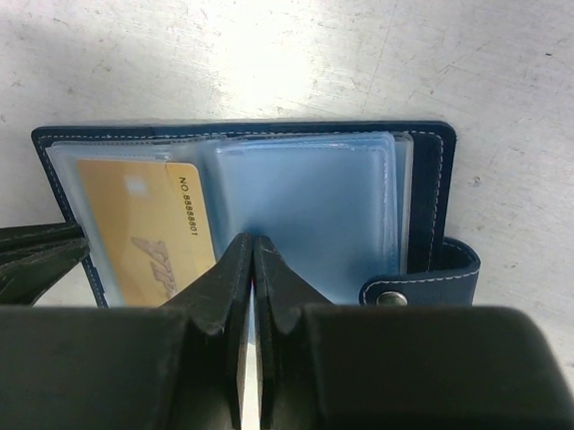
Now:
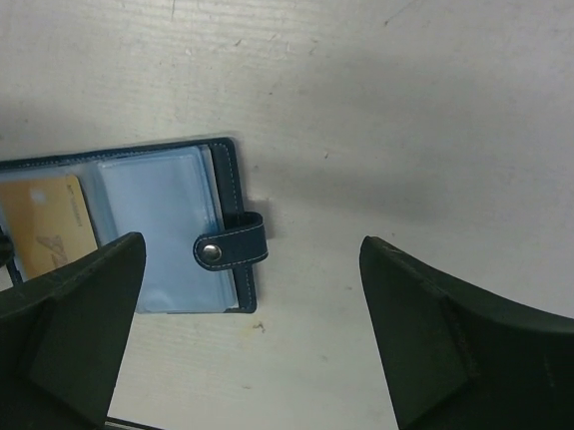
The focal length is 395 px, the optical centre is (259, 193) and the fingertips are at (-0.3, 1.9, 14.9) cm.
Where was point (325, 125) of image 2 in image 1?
out of view
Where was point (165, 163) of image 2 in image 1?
[330, 154]
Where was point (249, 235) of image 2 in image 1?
[453, 285]
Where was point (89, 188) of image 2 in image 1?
[203, 182]
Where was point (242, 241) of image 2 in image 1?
[442, 292]
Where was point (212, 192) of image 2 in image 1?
[400, 208]
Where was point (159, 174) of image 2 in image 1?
[318, 171]
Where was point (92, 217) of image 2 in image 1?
[210, 225]
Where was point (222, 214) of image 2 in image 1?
[409, 241]
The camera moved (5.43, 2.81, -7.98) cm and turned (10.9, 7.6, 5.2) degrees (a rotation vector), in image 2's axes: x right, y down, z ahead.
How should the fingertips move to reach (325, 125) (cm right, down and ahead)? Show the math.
In image 1: out of view, so can't triangulate
Depth ≈ 20.2 cm
Right of the camera = (x − centre x) × depth ÷ focal length = (325 − 259) × 20.2 ÷ 395 = 3.4 cm
Down from the camera = (y − centre y) × depth ÷ focal length = (125 − 193) × 20.2 ÷ 395 = -3.5 cm
From the fingertips = (right, down, depth) − fingertips = (3.4, -3.5, 20.2) − (-0.3, 1.9, 14.9) = (3.7, -5.4, 5.3) cm
Between the fingers? no
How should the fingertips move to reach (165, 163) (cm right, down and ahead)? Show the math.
In image 1: (330, 154)
Lens distortion: small
Corrected for the turn = (330, 154) rotated by (-10.9, -7.6, -5.2) degrees = (276, 226)
Disparity in x = 276 − 165 = 111 px
Pixels from centre = 276 − 259 = 17 px
Depth = (focal length × move right − pixels from centre × move ahead) ÷ disparity = (395 × 5.43 − 17 × (-7.98)) ÷ 111 = (2144.85 − (-135.66)) ÷ 111 = 2280.51 ÷ 111 = 20.5 cm
Right of the camera = (x − centre x) × depth ÷ focal length = (165 − 259) × 20.5 ÷ 395 = -4.9 cm
Down from the camera = (y − centre y) × depth ÷ focal length = (163 − 193) × 20.5 ÷ 395 = -1.6 cm
From the fingertips = (right, down, depth) − fingertips = (-4.9, -1.6, 20.5) − (-0.3, 1.9, 14.9) = (-4.6, -3.5, 5.6) cm
Between the fingers? no
